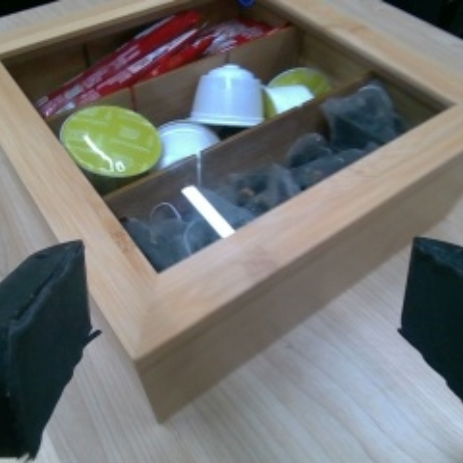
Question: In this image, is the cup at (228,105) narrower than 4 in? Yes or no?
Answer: yes

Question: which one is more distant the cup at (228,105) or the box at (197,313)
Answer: the cup

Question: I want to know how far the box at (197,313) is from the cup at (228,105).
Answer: 5.8 in

